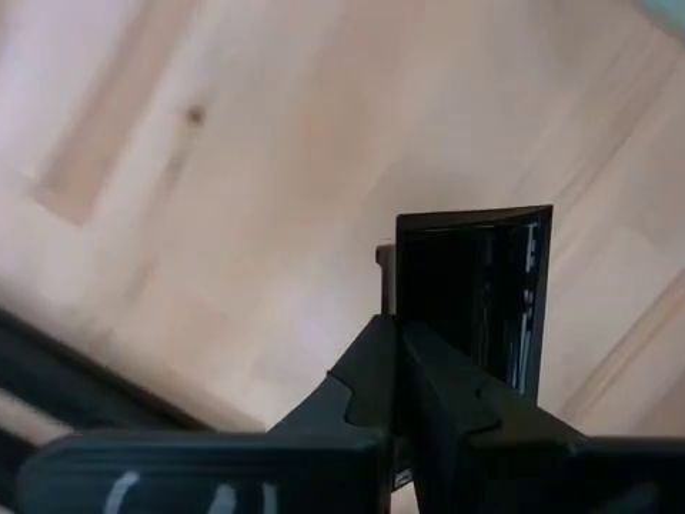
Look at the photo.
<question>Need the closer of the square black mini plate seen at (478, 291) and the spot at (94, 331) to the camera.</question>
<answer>the square black mini plate seen at (478, 291)</answer>
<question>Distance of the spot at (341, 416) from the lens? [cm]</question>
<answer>6.1 cm</answer>
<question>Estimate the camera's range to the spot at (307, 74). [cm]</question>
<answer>17.0 cm</answer>
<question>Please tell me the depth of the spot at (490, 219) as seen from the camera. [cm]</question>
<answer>11.3 cm</answer>
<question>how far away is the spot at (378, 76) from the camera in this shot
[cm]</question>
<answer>17.0 cm</answer>
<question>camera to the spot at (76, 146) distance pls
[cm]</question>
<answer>18.1 cm</answer>
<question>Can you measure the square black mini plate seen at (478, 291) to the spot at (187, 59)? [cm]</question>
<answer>13.4 cm</answer>
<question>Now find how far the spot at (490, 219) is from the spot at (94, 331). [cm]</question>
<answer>17.3 cm</answer>
